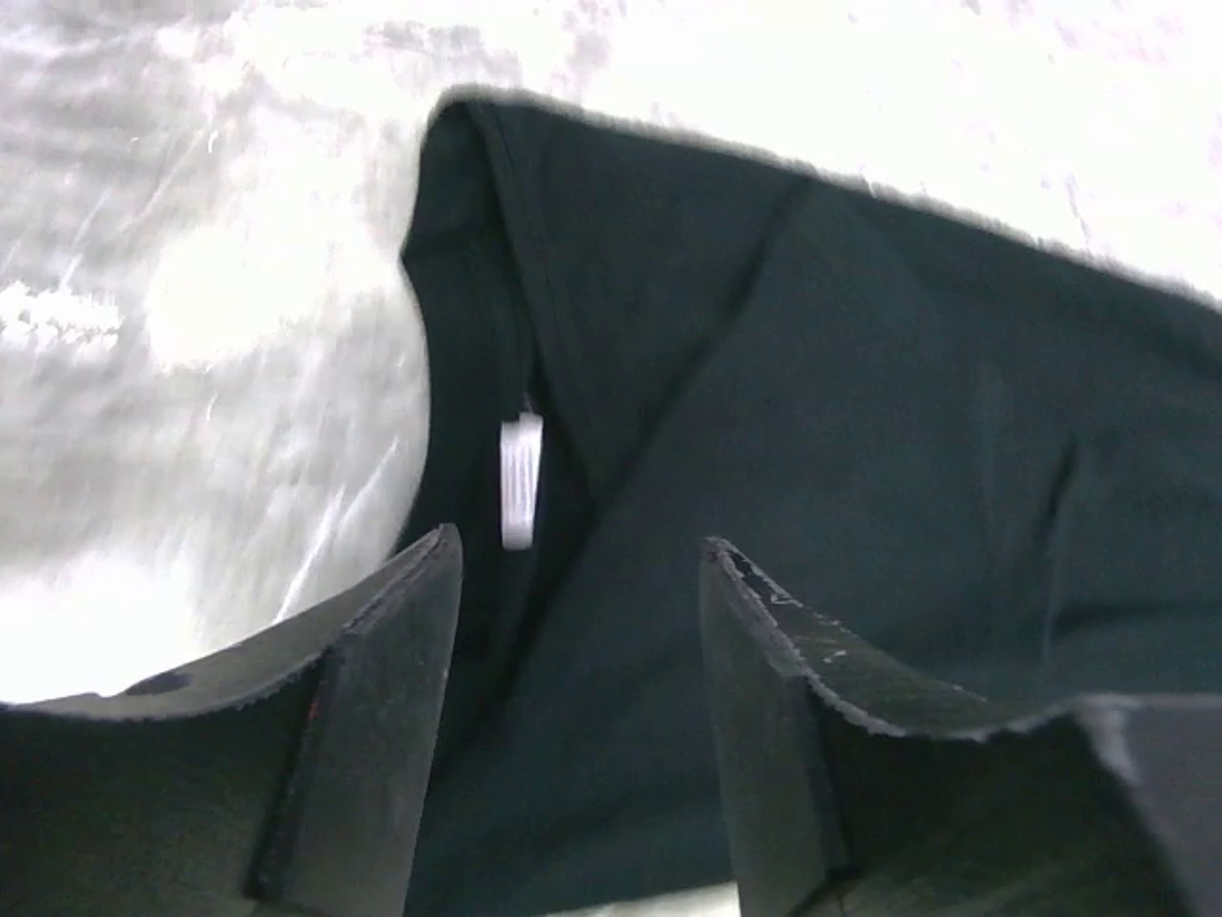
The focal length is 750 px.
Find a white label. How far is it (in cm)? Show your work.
Location: (524, 434)
Edge pixels: (521, 417), (521, 549)
Apparent size = 549 - 417 = 132 px
Physical size ~ 4.2 cm
Distance from the camera = focal length * physical size / apparent size = 750 * 4.2 / 132 = 23.9 cm
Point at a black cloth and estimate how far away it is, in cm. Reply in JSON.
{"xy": [948, 425], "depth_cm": 31.2}
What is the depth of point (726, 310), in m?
0.264
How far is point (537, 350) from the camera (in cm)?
23.6
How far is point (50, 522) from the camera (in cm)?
19.2
